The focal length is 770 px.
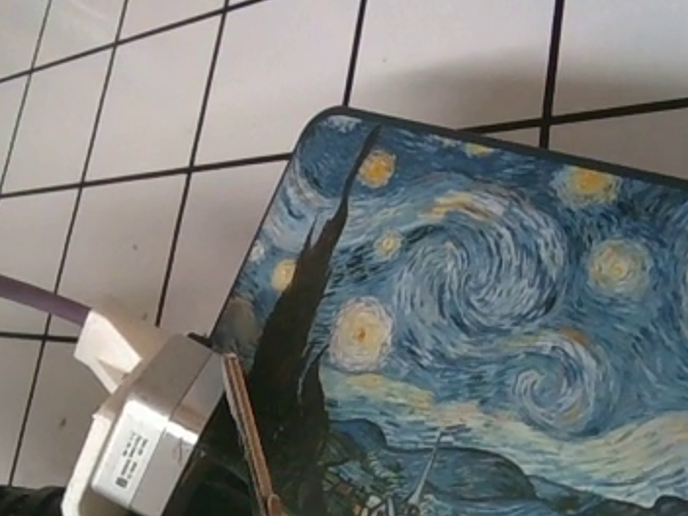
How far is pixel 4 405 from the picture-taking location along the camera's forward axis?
0.458 meters

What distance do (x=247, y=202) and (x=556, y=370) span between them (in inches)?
8.91

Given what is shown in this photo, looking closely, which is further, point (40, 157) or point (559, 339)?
point (40, 157)

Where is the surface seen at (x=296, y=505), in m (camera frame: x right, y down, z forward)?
(-0.015, 0.075, 0.230)

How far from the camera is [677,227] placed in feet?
0.641

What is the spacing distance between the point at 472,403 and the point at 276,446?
0.067 metres

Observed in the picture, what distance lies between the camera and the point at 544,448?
19.5 centimetres

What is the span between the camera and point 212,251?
0.396 metres

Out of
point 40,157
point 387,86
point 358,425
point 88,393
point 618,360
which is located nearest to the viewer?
point 618,360

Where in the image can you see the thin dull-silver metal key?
(255, 470)

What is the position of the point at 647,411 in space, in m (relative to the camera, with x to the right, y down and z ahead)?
(0.071, 0.036, 0.185)

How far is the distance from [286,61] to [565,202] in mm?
232

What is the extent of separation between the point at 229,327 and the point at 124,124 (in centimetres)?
25.4

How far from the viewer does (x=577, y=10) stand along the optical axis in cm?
32.2

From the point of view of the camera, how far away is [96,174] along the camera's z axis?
1.562 ft

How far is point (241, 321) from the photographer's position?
26.5 cm

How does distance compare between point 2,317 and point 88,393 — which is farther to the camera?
point 2,317

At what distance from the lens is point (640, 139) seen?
290 mm
